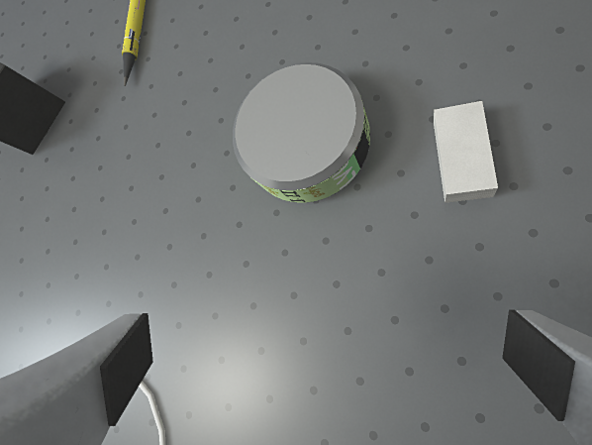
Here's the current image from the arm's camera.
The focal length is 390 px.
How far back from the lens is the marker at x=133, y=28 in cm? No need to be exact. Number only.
34
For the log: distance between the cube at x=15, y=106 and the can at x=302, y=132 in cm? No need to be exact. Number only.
26
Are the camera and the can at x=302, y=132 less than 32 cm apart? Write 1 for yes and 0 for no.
1
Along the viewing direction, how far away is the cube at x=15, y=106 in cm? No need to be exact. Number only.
32
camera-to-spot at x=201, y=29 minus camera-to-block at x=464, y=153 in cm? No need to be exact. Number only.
11
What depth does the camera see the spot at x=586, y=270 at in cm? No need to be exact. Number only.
20
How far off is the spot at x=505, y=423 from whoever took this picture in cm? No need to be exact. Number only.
20
